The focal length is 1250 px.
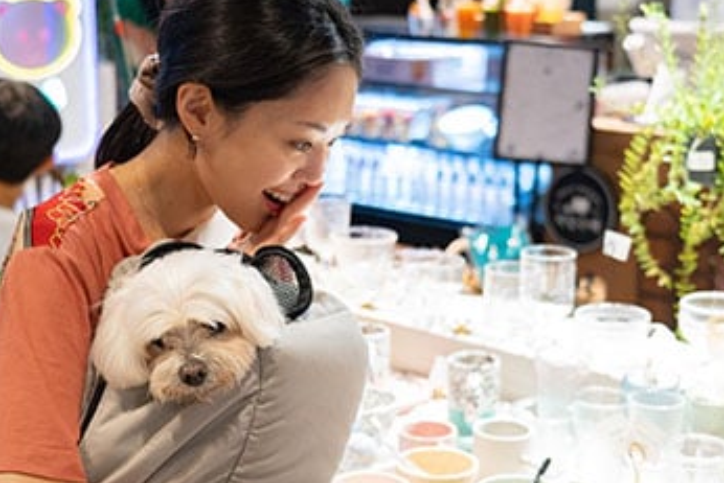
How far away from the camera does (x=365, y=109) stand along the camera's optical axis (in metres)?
5.39

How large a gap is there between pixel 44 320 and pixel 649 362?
1.25 meters

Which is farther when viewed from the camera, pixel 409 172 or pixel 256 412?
pixel 409 172

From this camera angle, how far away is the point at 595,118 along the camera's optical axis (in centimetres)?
455

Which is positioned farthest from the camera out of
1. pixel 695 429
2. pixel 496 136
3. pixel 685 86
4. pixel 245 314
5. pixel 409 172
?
pixel 409 172

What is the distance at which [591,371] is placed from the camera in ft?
7.27

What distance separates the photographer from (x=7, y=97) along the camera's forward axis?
328 cm

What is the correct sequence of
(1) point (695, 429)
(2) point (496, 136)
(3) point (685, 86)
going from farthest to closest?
1. (2) point (496, 136)
2. (3) point (685, 86)
3. (1) point (695, 429)

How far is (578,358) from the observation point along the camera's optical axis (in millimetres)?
2235

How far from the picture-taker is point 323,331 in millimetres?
1288

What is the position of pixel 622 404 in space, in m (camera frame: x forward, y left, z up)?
(2.11, -0.44, -0.28)

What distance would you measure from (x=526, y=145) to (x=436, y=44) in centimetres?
90

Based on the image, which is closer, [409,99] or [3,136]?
[3,136]

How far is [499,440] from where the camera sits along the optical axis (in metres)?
2.07

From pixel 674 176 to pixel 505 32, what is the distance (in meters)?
2.09

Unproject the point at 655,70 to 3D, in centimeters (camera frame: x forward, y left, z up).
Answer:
(400, -93, 54)

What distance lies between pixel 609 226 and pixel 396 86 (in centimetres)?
137

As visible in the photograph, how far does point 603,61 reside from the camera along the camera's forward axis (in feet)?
15.4

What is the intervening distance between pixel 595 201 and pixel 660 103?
1111 millimetres

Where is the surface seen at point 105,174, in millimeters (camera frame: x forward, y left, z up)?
(1430, 292, 76)

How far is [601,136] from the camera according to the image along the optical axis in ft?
14.4

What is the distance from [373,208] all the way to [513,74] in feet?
4.24
